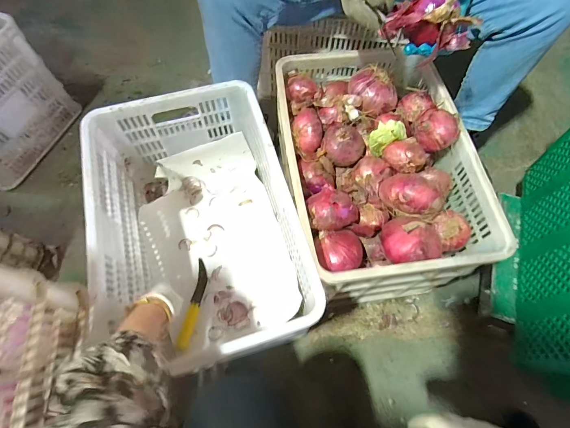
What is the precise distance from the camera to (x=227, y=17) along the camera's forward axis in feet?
2.028

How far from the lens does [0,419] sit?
0.344 meters

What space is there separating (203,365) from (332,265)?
390 mm

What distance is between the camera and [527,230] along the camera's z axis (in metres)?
0.719

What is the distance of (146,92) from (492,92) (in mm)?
1026

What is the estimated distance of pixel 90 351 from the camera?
1.089ft

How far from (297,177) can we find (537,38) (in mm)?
574

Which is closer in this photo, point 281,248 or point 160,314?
point 160,314

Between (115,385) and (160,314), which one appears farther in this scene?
(160,314)

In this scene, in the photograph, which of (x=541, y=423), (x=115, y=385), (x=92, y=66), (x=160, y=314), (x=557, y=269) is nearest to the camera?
(x=115, y=385)

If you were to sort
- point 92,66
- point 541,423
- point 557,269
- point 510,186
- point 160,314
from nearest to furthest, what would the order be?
1. point 160,314
2. point 557,269
3. point 541,423
4. point 510,186
5. point 92,66

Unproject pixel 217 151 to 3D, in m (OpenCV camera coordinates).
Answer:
(-0.181, -0.169, 0.843)

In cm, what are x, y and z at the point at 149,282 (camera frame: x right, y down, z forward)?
(-31.0, 15.8, 72.0)

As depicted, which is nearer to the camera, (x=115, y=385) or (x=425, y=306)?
(x=115, y=385)

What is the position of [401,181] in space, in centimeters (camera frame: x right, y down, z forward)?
(21.2, -6.0, 57.4)

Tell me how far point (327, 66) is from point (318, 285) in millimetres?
520

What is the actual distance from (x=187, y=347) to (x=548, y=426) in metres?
0.772

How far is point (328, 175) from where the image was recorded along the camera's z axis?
0.627 metres

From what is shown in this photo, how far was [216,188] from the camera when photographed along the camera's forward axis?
87.4 cm

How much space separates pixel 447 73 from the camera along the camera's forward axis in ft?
2.710

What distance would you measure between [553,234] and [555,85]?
775mm

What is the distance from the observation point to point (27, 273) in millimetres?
397

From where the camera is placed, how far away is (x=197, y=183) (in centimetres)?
87.4
